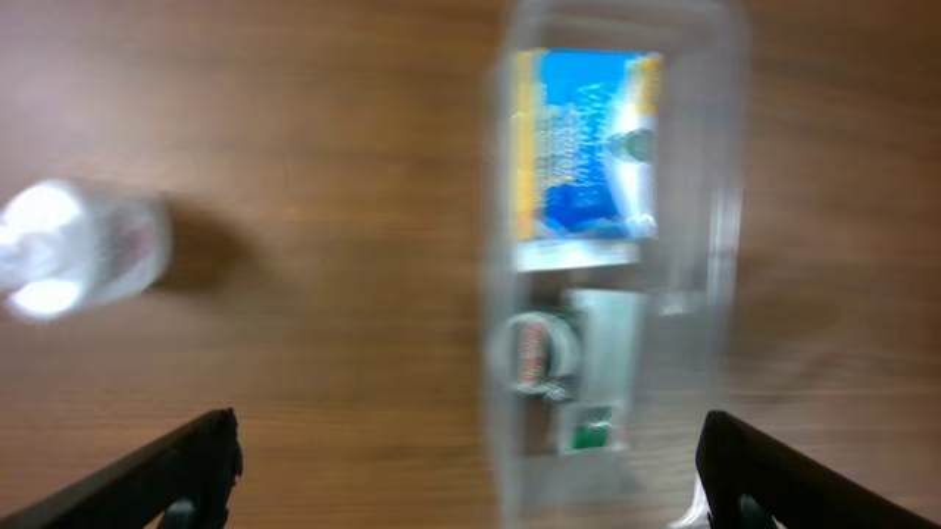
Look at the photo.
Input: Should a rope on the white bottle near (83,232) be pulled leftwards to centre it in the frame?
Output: no
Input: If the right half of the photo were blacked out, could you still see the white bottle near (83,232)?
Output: yes
